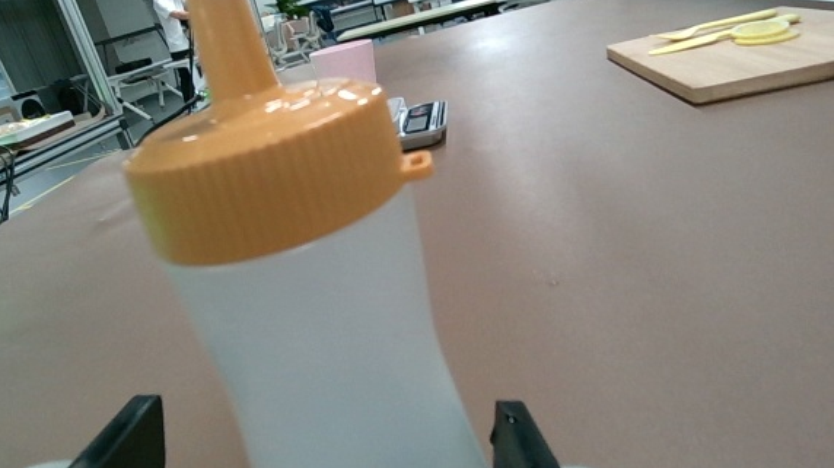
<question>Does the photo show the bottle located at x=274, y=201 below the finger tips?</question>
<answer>no</answer>
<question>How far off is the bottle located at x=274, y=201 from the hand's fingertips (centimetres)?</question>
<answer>10 cm</answer>
